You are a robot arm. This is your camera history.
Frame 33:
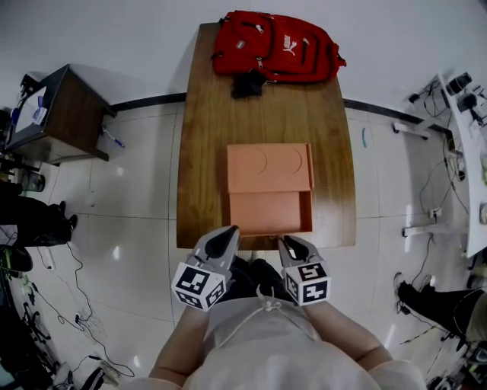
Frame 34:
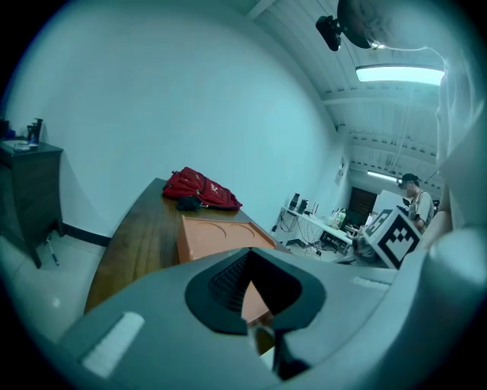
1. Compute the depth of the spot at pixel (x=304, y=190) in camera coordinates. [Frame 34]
73 in.
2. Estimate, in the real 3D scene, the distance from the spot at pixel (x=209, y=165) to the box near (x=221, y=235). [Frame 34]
30 in.
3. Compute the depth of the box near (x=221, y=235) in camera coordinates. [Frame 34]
11 in.
